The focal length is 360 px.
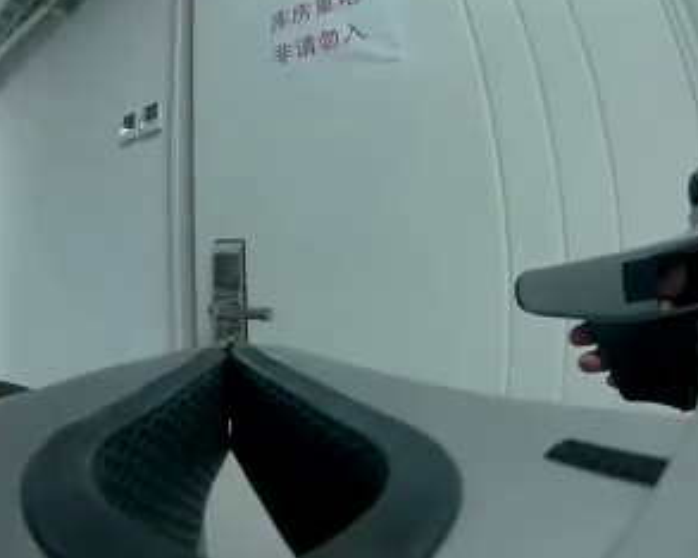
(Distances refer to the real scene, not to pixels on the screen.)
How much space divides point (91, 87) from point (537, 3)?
4.284 ft

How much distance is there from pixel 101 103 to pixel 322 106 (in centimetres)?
86.5

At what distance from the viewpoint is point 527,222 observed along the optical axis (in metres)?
0.527

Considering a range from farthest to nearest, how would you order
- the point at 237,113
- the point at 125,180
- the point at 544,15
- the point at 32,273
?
the point at 32,273
the point at 125,180
the point at 237,113
the point at 544,15

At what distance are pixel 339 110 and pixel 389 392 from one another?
0.575 meters

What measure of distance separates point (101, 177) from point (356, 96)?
2.871 ft

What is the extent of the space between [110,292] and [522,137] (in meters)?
1.100

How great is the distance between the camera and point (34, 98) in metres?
1.106

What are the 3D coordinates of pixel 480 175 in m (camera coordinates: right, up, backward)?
(0.197, 0.142, -0.533)

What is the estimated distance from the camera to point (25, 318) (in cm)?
129.1

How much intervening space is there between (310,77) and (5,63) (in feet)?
7.582

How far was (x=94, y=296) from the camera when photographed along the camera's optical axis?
39.41 inches

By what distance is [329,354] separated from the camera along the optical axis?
648 millimetres

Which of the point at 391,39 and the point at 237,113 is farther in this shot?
the point at 237,113

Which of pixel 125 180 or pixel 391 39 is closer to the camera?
pixel 391 39

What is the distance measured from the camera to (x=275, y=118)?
0.615 metres

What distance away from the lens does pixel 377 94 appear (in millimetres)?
555

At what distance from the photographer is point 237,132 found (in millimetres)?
645

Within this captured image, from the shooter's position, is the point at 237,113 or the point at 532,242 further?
the point at 237,113

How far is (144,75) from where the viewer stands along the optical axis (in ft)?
2.621

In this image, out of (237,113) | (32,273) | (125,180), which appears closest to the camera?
(237,113)

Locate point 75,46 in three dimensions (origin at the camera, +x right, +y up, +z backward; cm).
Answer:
(-105.3, 90.0, -93.9)

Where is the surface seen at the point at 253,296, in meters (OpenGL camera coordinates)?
(-0.176, -0.038, -0.682)
